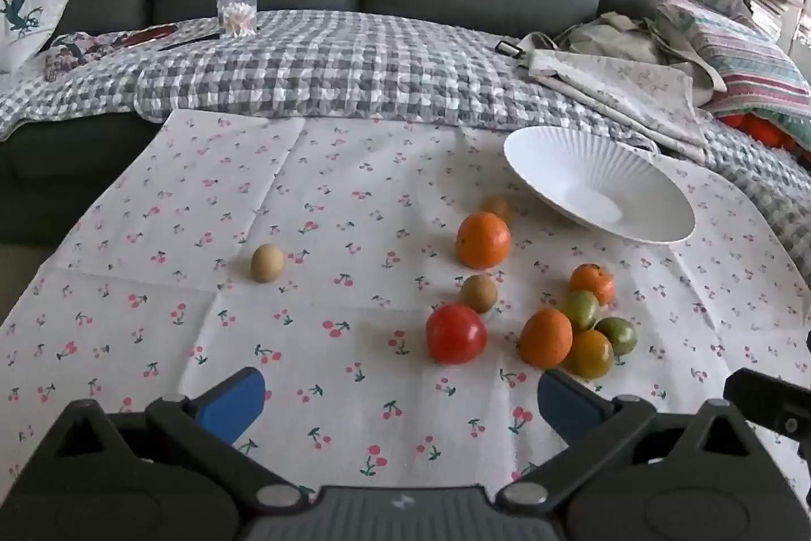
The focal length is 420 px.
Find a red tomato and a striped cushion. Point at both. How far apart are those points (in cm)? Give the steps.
Red tomato: at (455, 330), depth ≈ 23.8 cm
Striped cushion: at (727, 53), depth ≈ 54.5 cm
Offset in the image plane ≈ 75.9 cm
Depth offset = 54.5 - 23.8 = 30.7 cm
Straight-line distance = sqrt(offset in the image plane^2 + depth offset^2) = sqrt(75.9^2 + 30.7^2) = 81.9 cm
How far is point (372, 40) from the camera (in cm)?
58.3
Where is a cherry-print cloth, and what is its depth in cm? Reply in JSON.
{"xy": [145, 304], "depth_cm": 26.3}
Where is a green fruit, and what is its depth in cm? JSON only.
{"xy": [618, 330], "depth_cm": 25.4}
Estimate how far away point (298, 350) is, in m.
0.25
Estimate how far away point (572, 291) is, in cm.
28.4
